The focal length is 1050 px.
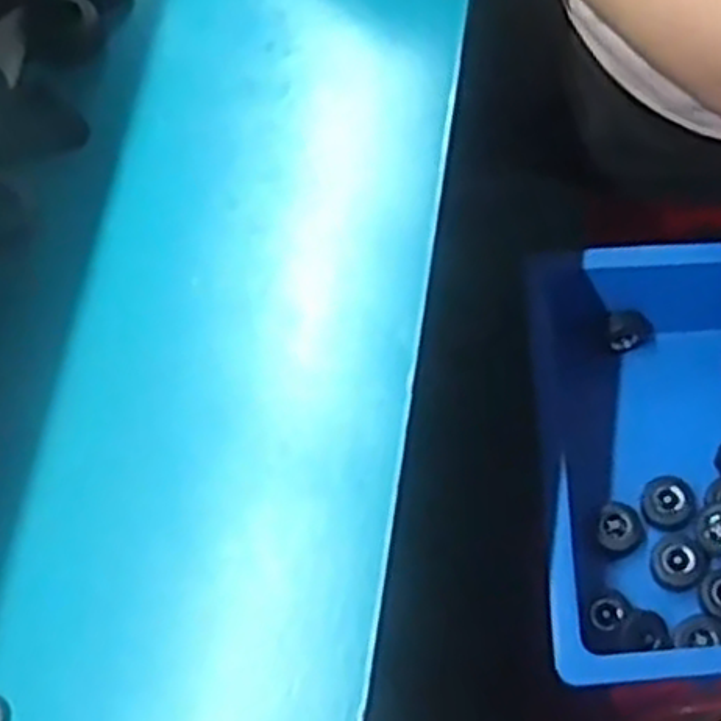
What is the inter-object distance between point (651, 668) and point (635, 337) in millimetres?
295

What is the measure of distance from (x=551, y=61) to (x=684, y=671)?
1.411 ft

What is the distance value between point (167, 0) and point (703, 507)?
47.7 cm

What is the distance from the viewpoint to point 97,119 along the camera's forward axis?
2.049 ft

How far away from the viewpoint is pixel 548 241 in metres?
0.754

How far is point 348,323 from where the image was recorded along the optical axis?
2.003 ft

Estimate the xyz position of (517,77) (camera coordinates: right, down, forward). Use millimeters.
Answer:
(105, -183, 701)

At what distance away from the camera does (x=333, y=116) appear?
24.90 inches

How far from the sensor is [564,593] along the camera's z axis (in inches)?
24.76

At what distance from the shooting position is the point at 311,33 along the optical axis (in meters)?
0.652

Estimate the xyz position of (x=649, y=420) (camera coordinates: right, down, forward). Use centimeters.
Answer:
(22.2, 4.6, 78.1)

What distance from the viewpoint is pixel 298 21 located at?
65.8 cm

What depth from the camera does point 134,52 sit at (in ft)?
2.117

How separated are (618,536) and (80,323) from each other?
38.7 cm

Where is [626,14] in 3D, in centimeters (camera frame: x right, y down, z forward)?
(14.3, -18.2, 56.5)

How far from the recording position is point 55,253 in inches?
22.96
